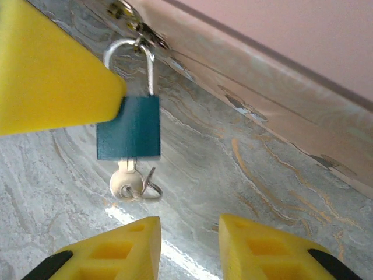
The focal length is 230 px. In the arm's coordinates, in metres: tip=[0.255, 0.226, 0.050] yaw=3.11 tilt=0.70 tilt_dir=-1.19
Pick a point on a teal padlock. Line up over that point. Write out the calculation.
Teal padlock: at (129, 136)
Spot straight below the gripper: (210, 215)
Gap right in the picture ≈ -0.015 m
Gap up in the picture ≈ 0.035 m
Picture right, in the arm's axes = (cos(yaw), sin(yaw)) = (cos(3.11), sin(3.11)) = (-1.000, 0.032)
Picture up, in the arm's axes = (-sin(yaw), cos(yaw)) = (-0.032, -1.000)
Move = gap right · picture right + gap up · picture up = -0.015 · (-1.000, 0.032) + 0.035 · (-0.032, -1.000) = (0.014, -0.035) m
Goal = tip + move = (0.255, 0.226) + (0.014, -0.035) = (0.269, 0.191) m
Distance to move = √(0.014² + (-0.035)²) = 0.038 m
Lined up before moving (within 0.02 m)? 0.038 ≥ 0.02, so no
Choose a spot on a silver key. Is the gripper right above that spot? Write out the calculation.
Silver key: at (125, 184)
Spot straight below the gripper: (210, 215)
Gap right in the picture ≈ -0.026 m
Gap up in the picture ≈ 0.018 m
Picture right, in the arm's axes = (cos(yaw), sin(yaw)) = (cos(3.11), sin(3.11)) = (-1.000, 0.032)
Picture up, in the arm's axes = (-sin(yaw), cos(yaw)) = (-0.032, -1.000)
Move = gap right · picture right + gap up · picture up = -0.026 · (-1.000, 0.032) + 0.018 · (-0.032, -1.000) = (0.025, -0.019) m
Goal = tip + move = (0.255, 0.226) + (0.025, -0.019) = (0.280, 0.207) m
Distance to move = √(0.025² + (-0.019)²) = 0.031 m
Lined up (within 0.02 m)? 0.031 ≥ 0.02, so no
